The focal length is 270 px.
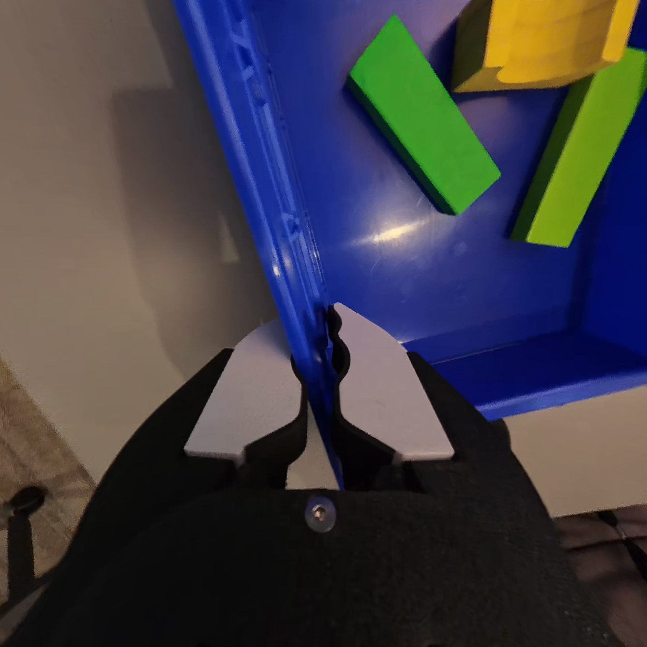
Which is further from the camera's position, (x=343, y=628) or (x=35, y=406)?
(x=35, y=406)

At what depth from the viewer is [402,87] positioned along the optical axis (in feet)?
0.430

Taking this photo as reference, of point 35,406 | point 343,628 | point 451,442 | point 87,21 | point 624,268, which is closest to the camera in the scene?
point 343,628

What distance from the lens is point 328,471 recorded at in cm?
25.9

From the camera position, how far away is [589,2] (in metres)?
0.114

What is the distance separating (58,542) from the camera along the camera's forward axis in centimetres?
138.8

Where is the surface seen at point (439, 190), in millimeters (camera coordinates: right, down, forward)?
(65, -74, 151)

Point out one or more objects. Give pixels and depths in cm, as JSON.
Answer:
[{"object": "yellow arch block", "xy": [546, 38], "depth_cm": 12.2}, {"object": "dark green flat block", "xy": [423, 115], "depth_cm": 13.7}, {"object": "blue plastic bin", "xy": [402, 266], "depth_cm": 18.0}, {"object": "lighter green long block", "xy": [577, 157], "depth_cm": 15.0}]

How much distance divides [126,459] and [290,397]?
40 millimetres

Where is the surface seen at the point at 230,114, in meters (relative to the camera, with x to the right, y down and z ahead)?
(-0.023, -0.053, 0.069)

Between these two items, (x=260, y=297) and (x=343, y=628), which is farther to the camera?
(x=260, y=297)

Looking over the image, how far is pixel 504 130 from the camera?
0.154m

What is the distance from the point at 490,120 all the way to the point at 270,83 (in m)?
0.120

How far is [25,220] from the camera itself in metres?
0.157

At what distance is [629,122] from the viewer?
15.4 centimetres

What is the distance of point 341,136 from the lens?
14.9 centimetres

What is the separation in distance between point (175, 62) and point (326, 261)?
123mm
